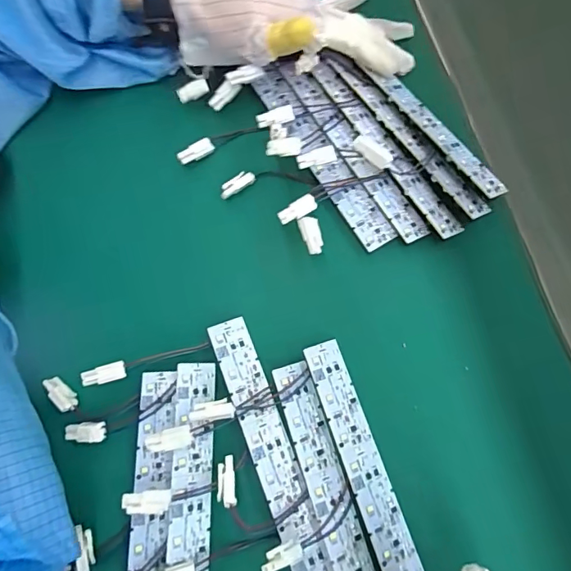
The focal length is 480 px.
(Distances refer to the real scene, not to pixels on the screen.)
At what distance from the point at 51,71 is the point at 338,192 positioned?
224 millimetres

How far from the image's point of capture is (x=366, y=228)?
322 millimetres

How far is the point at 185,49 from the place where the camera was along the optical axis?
332 mm

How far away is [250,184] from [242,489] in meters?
0.20

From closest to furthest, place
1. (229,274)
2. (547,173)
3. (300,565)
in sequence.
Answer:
(300,565)
(229,274)
(547,173)

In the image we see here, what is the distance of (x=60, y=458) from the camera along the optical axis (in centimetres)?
31.5

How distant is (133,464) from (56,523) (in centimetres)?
5.4

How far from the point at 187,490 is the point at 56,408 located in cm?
10.0

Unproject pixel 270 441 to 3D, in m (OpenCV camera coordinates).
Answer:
(-0.008, 0.093, 0.303)

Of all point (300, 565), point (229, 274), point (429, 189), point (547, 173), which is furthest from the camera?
point (547, 173)

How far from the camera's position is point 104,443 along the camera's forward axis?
0.32m

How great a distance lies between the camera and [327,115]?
341 mm

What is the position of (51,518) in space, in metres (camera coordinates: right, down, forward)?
(-0.114, 0.114, 0.261)

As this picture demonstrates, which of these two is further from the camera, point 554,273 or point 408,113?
point 554,273

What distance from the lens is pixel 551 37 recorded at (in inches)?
15.75

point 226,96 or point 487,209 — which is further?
point 226,96

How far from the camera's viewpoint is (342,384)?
0.30 m

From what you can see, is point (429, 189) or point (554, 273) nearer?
point (429, 189)

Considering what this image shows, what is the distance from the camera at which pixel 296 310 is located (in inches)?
14.33

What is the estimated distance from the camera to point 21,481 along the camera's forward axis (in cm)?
25.4

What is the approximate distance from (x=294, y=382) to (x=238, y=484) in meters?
0.07

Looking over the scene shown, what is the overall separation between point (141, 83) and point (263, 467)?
0.30m

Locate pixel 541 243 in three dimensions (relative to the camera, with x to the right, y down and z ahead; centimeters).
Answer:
(27.6, -4.5, 48.8)
